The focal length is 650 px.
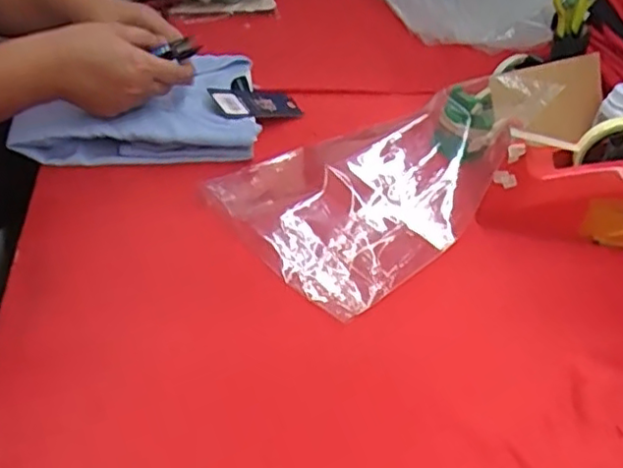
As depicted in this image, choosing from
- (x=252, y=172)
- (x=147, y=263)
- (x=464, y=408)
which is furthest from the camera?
(x=252, y=172)

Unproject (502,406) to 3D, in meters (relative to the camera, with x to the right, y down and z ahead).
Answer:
(0.147, 0.132, 0.498)

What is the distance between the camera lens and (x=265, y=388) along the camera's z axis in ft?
1.554

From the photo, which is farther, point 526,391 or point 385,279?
point 385,279

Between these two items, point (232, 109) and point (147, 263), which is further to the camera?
point (232, 109)

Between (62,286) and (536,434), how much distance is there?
15.63 inches

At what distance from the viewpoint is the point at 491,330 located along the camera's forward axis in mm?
549

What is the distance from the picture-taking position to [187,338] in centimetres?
50.7

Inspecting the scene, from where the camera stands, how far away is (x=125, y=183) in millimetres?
661

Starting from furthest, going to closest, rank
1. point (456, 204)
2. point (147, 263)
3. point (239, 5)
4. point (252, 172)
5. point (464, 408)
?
point (239, 5), point (252, 172), point (456, 204), point (147, 263), point (464, 408)

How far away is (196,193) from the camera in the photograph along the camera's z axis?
656 millimetres

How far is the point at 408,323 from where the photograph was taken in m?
0.545

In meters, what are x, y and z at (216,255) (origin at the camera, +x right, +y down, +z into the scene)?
(-0.085, 0.019, 0.582)

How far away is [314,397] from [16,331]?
0.244 metres

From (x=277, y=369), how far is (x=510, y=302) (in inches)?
9.01

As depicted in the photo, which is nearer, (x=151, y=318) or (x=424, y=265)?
(x=151, y=318)

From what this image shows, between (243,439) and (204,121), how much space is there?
376mm

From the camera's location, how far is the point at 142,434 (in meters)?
0.456

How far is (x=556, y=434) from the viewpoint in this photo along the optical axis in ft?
1.612

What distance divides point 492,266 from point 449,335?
0.354 ft

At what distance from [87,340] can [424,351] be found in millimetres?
266

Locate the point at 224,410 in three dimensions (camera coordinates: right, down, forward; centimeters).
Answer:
(-6.2, 12.6, 46.2)

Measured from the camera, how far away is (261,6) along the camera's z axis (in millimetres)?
988
